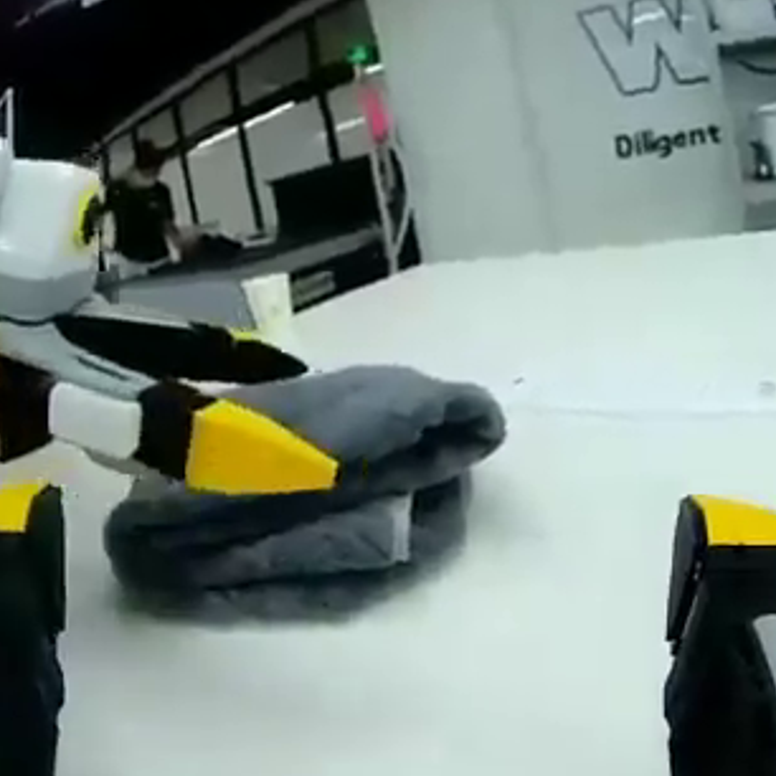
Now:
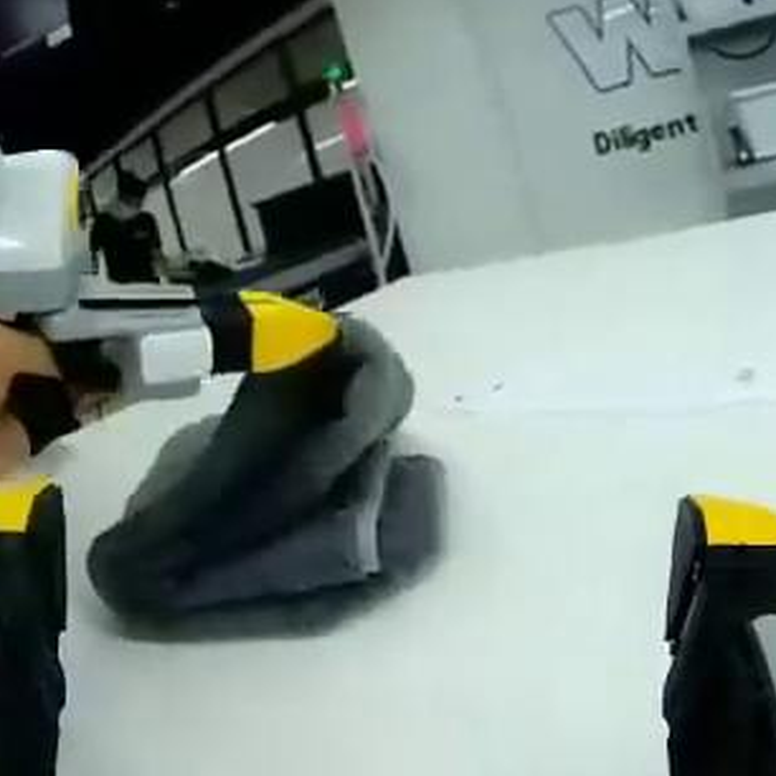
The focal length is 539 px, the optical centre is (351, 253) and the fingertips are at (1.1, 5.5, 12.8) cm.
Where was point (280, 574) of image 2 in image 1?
[300, 556]
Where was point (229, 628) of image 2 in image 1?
[246, 608]
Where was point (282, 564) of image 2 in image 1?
[303, 547]
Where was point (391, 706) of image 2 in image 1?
[410, 699]
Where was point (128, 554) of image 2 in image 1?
[142, 527]
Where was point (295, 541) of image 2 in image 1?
[317, 527]
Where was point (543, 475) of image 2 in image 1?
[565, 472]
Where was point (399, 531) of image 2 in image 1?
[420, 519]
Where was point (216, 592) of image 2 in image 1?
[235, 571]
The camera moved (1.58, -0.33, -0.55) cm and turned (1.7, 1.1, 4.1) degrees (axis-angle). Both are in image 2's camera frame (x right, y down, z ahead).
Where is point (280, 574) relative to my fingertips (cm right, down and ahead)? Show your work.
Same point in image 1: (300, 556)
Lens distortion: too large to triangulate
Estimated depth ≈ 21.4 cm
Right of the camera ≈ -3.3 cm
Down from the camera ≈ 14.7 cm
From the fingertips = (right, down, depth) - fingertips = (-3.3, 14.7, 21.4) - (1.1, 5.5, 12.8) = (-4.4, 9.2, 8.6) cm
Between the fingers? no
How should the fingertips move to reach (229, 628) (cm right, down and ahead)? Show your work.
Same point in image 1: (246, 608)
Lens distortion: too large to triangulate
Estimated depth ≈ 21.0 cm
Right of the camera ≈ -5.9 cm
Down from the camera ≈ 18.2 cm
From the fingertips = (right, down, depth) - fingertips = (-5.9, 18.2, 21.0) - (1.1, 5.5, 12.8) = (-7.0, 12.7, 8.2) cm
Between the fingers? no
